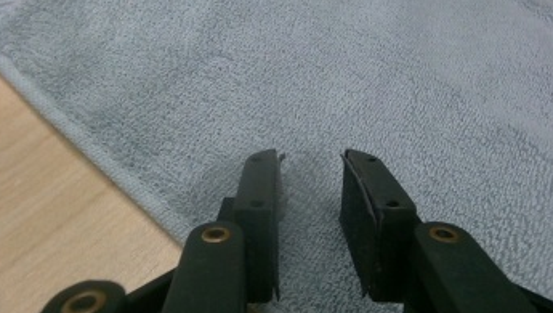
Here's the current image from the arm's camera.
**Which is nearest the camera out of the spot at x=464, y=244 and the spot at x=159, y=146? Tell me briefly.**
The spot at x=464, y=244, I think.

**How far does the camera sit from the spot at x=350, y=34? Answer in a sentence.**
It's 6.7 inches away.

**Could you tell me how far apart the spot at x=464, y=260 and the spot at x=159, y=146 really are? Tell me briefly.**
approx 3.2 inches

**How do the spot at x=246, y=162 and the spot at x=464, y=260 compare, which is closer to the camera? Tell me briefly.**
Closer: the spot at x=464, y=260

